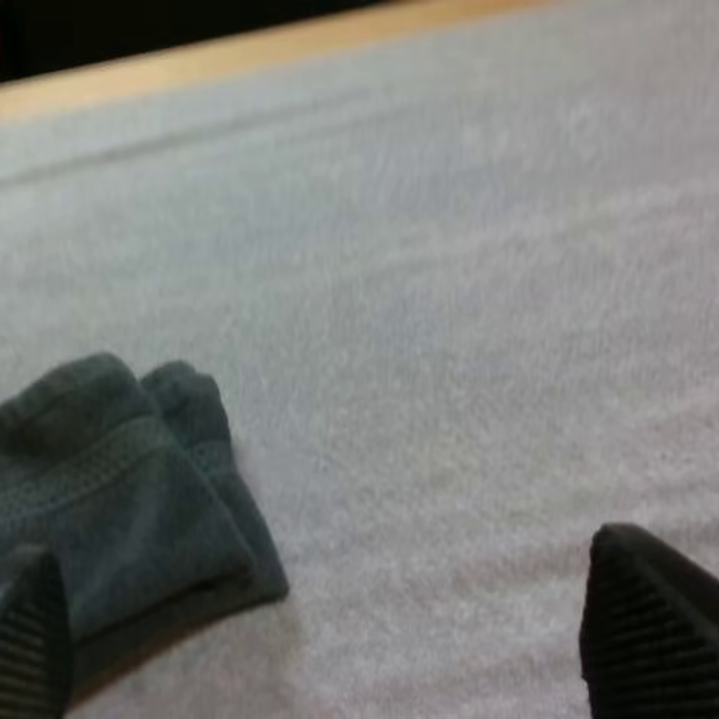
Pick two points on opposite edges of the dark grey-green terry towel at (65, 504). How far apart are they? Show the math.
True size ~ 15.0 cm
Edge pixels: (17, 396), (134, 658)
Size in the image = sqrt((134 - 17)**2 + (658 - 396)**2) = 287 px
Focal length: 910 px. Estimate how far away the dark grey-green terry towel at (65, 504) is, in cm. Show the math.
Depth = focal length * true size / size in the image = 910 * 15.0 / 287 = 47.6 cm
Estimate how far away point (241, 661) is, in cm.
43.1
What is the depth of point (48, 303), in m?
0.61
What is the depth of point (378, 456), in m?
0.50
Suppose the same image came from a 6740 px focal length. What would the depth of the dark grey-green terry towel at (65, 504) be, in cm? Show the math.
Depth = focal length * true size / size in the image = 6740 * 15.0 / 287 = 352.3 cm
